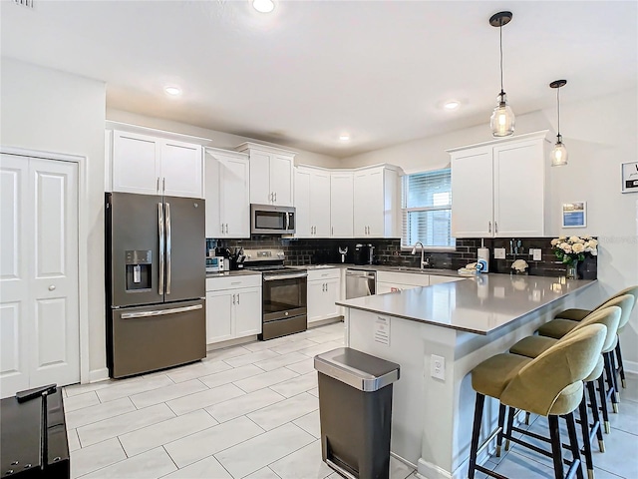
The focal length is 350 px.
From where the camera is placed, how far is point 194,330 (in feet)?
12.3

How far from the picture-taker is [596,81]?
3.22 m

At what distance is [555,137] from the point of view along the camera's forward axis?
386 centimetres

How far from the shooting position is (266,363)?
374 cm

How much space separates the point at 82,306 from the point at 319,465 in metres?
2.55

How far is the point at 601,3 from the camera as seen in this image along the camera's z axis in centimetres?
214

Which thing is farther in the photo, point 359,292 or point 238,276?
point 359,292

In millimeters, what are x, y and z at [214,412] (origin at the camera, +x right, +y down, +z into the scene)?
(-807, 1340, 2695)

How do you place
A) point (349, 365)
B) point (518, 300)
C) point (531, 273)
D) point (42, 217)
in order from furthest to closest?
point (531, 273) → point (42, 217) → point (518, 300) → point (349, 365)

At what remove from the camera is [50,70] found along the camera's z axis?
9.85 feet

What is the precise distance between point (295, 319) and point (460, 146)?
3.27 meters

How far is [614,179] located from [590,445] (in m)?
2.70

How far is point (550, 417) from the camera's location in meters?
1.71

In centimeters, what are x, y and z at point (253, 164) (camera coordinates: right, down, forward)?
(-89, -103, 474)

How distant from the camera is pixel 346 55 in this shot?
2754mm

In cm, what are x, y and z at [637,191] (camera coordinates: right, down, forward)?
(308, -47, 336)

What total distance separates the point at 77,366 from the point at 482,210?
4.55m

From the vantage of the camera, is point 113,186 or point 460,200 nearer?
point 113,186

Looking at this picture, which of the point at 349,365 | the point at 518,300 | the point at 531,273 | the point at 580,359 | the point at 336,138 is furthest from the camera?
the point at 336,138

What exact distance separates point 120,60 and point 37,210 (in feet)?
4.76

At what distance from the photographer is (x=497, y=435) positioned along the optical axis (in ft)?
7.06

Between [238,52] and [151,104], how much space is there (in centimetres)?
160

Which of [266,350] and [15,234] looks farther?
[266,350]
